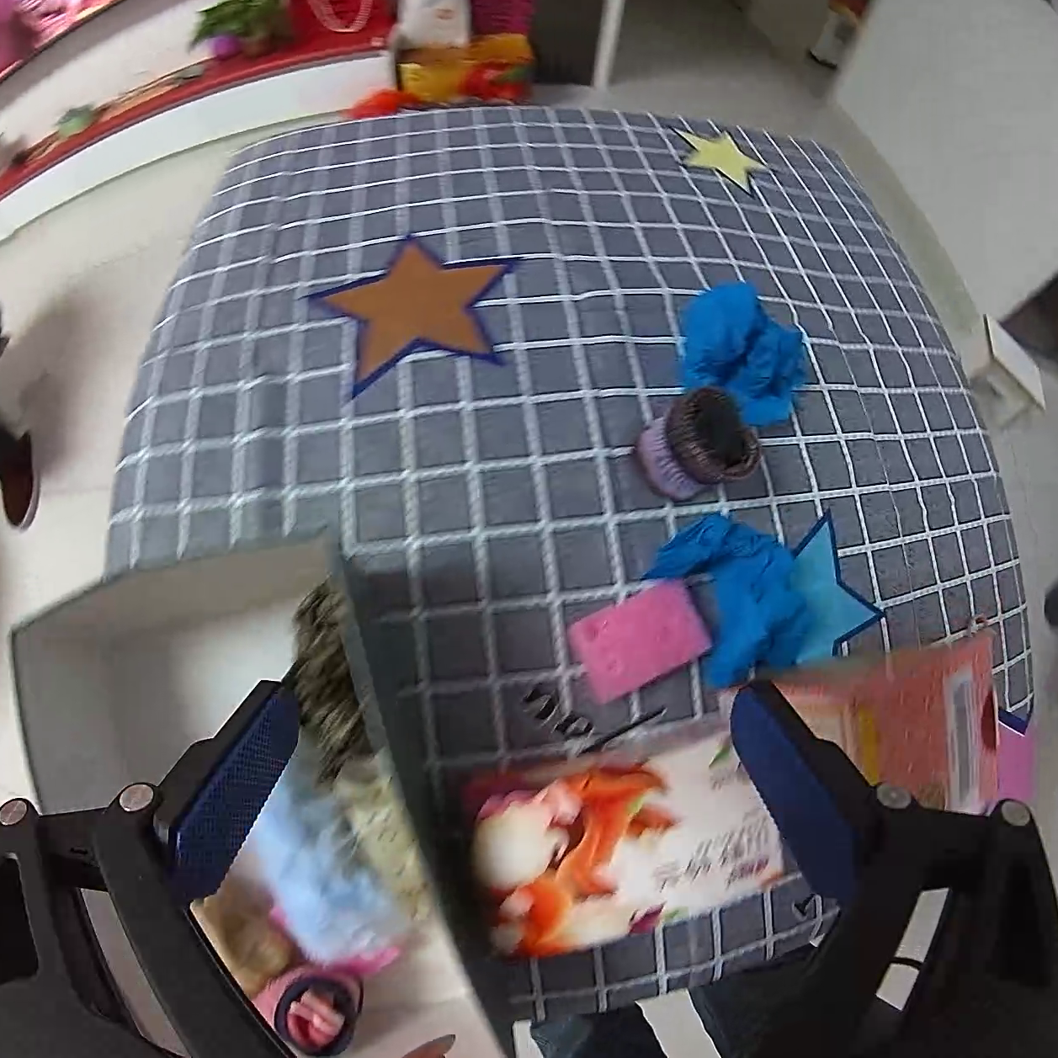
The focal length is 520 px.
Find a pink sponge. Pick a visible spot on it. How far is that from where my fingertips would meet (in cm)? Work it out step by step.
Where the fingertips would meet: at (513, 671), depth ≈ 13.1 cm
Pink sponge: at (641, 638), depth ≈ 26.9 cm
Ahead = object depth − fingertip depth = 26.9 − 13.1 = 13.8 cm
Right of the fingertips ≈ 6.9 cm
Down from the fingertips ≈ 2.0 cm
Straight-line distance = √(ahead² + right² + down²) = √(13.8² + 6.9² + 2.0²) = 15.6 cm
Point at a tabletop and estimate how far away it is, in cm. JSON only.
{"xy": [528, 216], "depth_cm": 36.7}
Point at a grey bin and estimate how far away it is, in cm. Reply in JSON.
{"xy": [107, 680], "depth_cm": 24.6}
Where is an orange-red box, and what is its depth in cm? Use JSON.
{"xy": [906, 722], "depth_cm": 13.8}
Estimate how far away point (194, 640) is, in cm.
26.7
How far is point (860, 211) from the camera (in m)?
0.402
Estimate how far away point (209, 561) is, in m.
0.199
